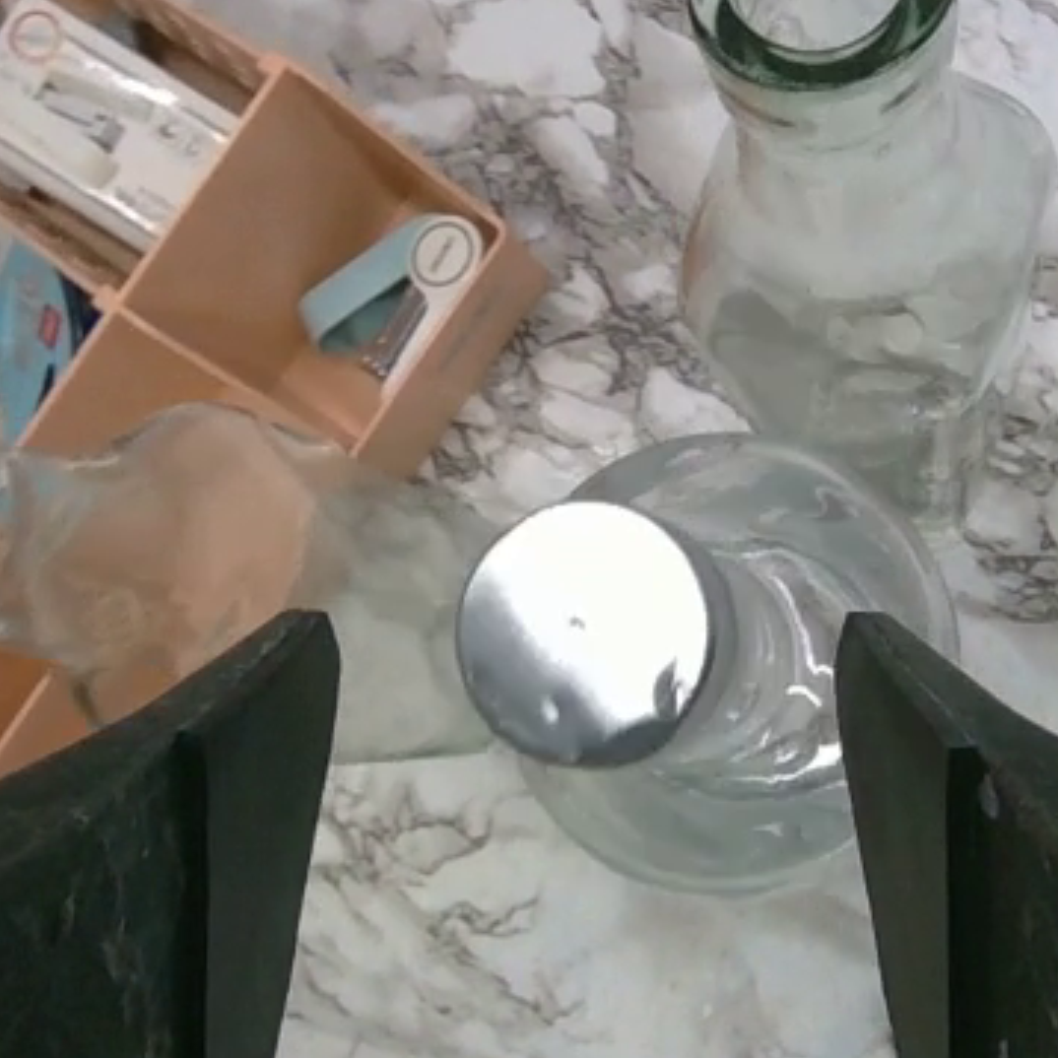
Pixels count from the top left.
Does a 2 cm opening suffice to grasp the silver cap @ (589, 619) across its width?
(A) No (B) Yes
A
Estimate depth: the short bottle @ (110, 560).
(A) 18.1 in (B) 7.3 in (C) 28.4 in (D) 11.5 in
B
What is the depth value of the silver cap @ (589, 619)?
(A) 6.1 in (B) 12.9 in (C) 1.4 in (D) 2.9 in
A
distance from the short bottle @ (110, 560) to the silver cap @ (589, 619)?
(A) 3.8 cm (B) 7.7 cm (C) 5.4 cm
B
